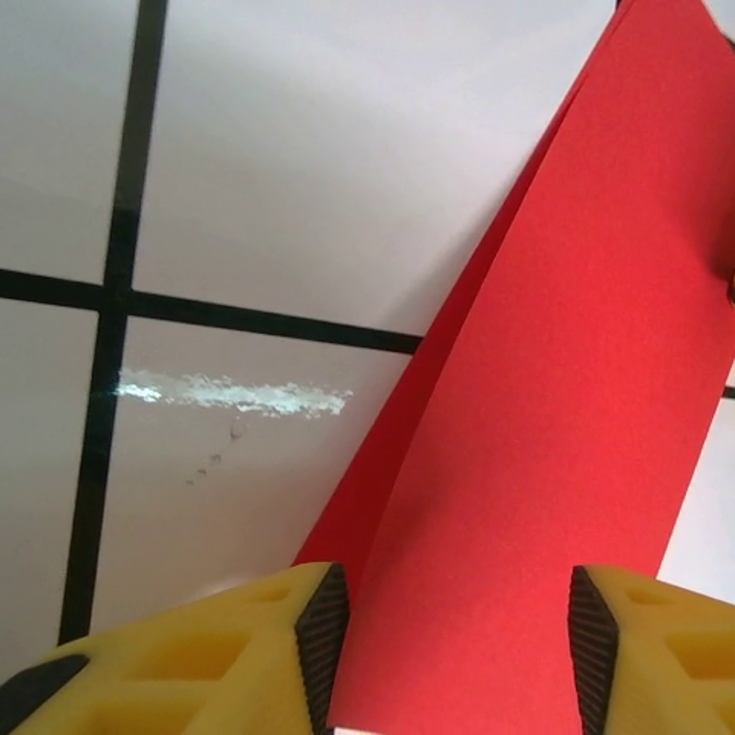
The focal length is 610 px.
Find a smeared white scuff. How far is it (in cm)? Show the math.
Position in the image: (291, 398)
Edge pixels: (120, 383), (343, 406)
Size in the image = sqrt((343 - 120)**2 + (406 - 383)**2) = 224 px
True size ~ 3.6 cm
Depth = focal length * true size / size in the image = 610 * 3.6 / 224 = 9.8 cm
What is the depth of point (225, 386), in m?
0.10
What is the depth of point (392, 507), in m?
0.12
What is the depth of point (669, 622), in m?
0.07
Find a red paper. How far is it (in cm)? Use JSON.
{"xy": [561, 429], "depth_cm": 14.0}
